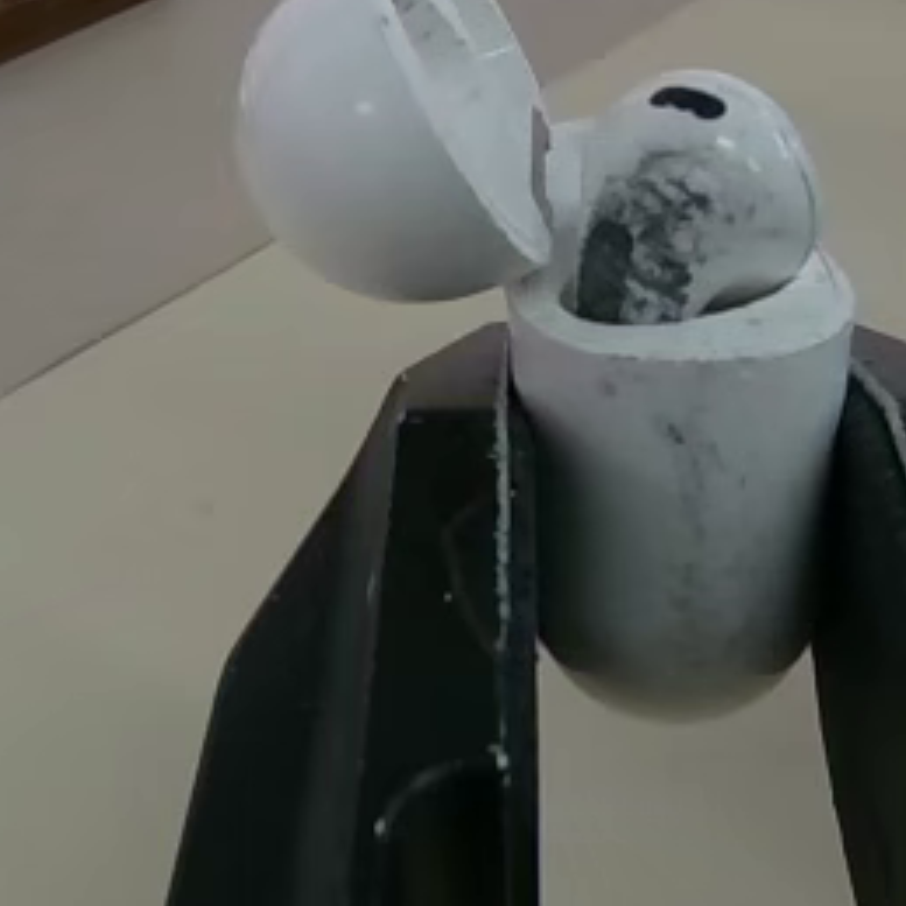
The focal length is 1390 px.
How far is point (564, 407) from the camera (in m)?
0.077
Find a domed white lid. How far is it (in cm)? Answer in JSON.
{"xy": [390, 92], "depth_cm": 7.1}
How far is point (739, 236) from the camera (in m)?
0.076
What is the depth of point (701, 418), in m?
0.074
